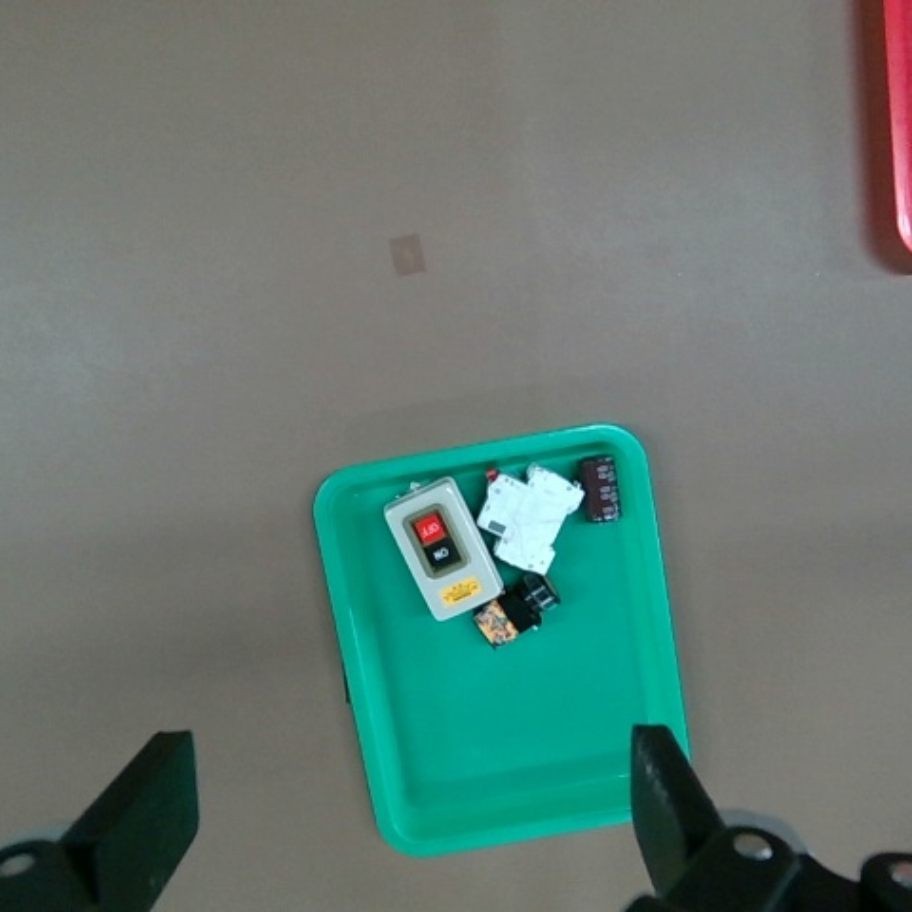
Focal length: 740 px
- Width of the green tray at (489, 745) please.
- Something like 0.264 m.
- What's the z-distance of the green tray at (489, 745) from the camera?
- Somewhere near 0.628 m.
